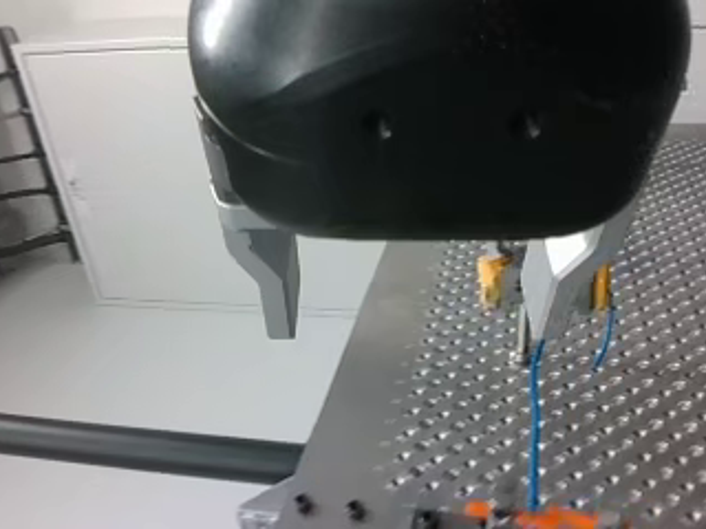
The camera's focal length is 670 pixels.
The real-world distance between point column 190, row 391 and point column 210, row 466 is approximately 45.3 in.
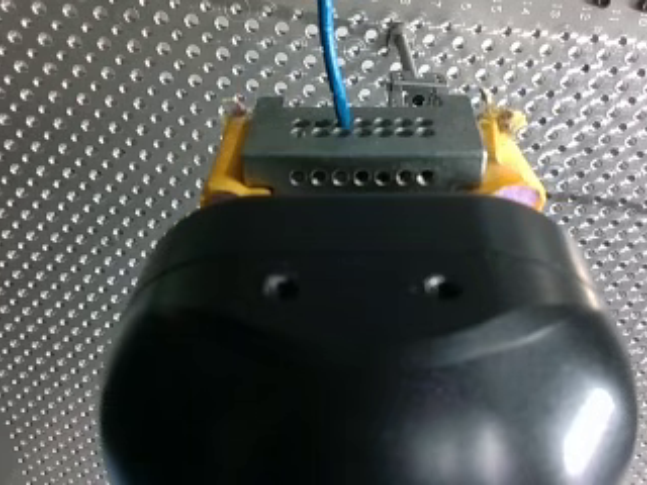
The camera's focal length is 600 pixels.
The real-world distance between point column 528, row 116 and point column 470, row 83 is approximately 2.0 in.
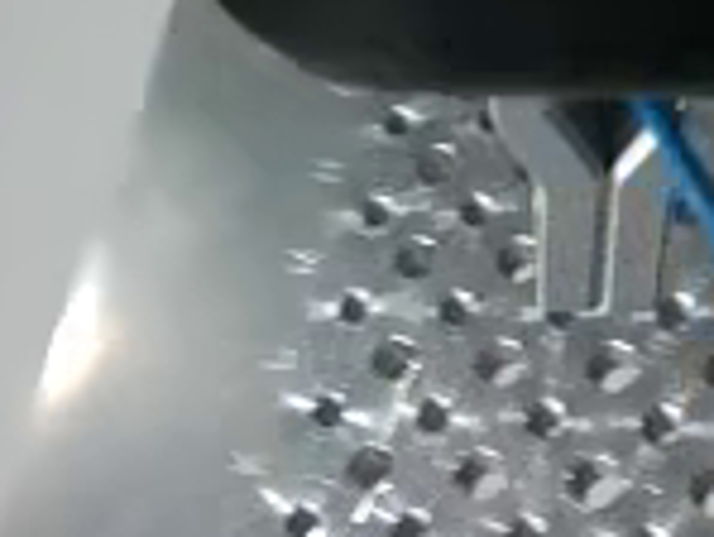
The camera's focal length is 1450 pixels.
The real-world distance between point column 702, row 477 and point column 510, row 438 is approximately 1.3 in.
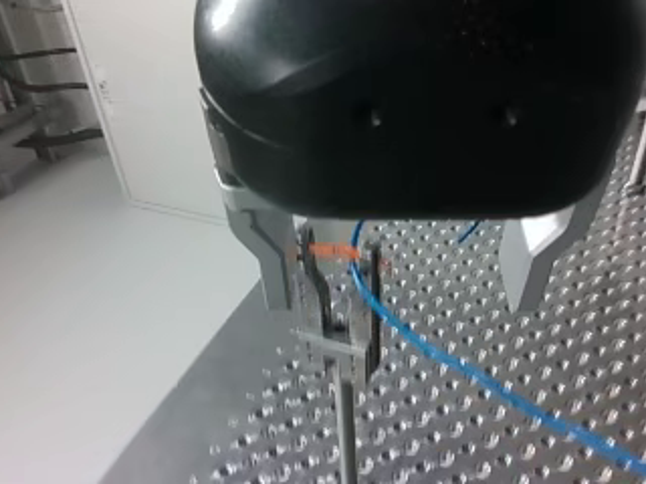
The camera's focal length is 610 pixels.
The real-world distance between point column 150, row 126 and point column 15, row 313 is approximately 22.5 in.
